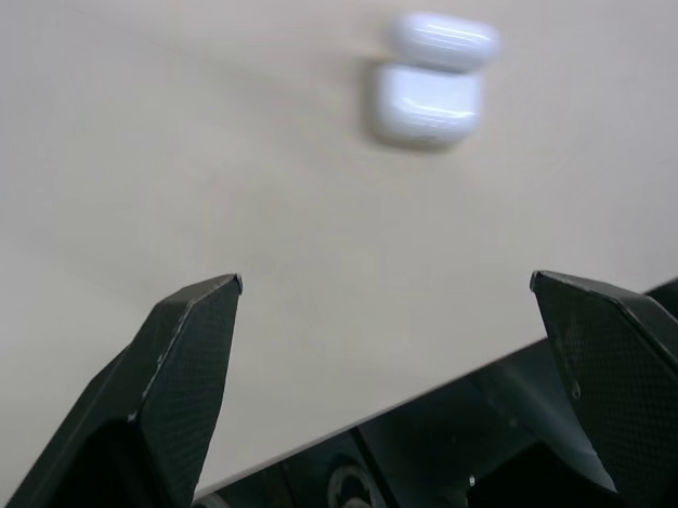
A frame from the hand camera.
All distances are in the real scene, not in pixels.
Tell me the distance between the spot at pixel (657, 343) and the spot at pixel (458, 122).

5 in.

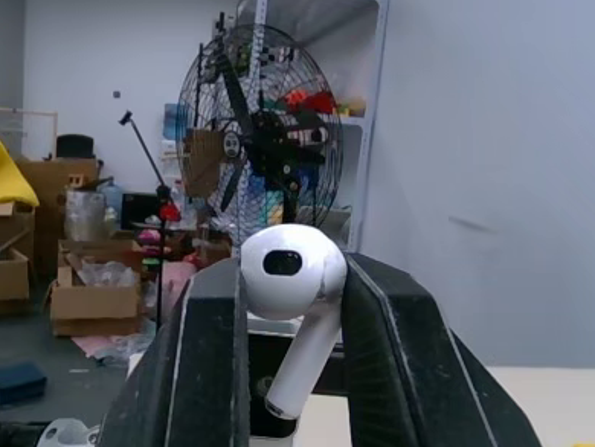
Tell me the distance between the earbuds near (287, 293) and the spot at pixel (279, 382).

1 in.

